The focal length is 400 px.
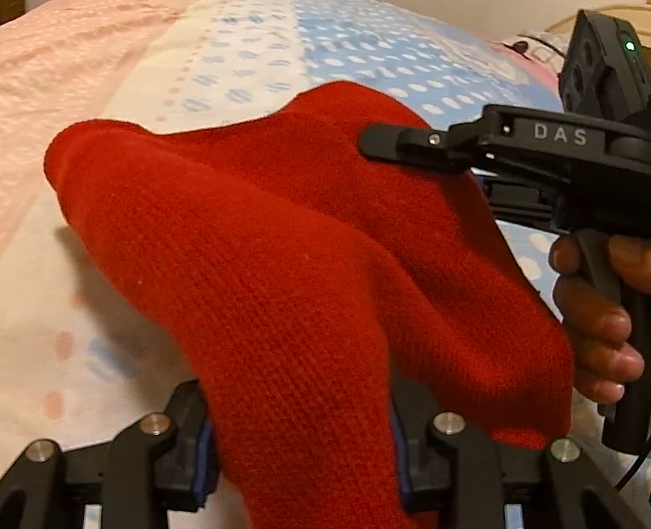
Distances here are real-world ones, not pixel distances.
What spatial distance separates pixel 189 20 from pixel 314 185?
580mm

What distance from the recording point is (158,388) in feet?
0.56

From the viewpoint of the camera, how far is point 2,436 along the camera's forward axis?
0.13 metres

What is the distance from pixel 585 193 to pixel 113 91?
0.42 meters

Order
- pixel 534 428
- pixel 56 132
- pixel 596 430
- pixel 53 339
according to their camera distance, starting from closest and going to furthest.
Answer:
pixel 534 428
pixel 53 339
pixel 596 430
pixel 56 132

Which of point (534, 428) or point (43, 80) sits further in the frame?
point (43, 80)

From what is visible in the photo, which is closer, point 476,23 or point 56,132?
point 56,132

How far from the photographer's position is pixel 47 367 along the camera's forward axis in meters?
0.16

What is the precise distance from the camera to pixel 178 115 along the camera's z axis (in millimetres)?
339

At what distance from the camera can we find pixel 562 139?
11.9cm

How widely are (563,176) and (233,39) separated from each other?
0.54 meters

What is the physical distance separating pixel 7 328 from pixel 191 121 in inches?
9.88

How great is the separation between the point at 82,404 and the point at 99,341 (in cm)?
3.6

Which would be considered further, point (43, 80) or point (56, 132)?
point (43, 80)

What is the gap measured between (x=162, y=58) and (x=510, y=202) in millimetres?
439

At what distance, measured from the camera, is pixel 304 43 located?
0.57 metres

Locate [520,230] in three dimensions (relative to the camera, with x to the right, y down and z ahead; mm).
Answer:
(195, -32, 360)

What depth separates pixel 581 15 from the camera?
5.56 inches

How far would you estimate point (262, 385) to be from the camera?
8.6 centimetres

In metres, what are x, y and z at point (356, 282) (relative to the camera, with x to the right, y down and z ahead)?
(0.009, 0.005, 0.111)

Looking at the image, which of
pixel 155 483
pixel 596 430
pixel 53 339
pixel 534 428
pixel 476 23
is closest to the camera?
pixel 155 483

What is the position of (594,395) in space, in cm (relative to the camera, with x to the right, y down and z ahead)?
(12.3, 6.1, 14.3)

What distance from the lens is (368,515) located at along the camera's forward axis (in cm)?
7.7
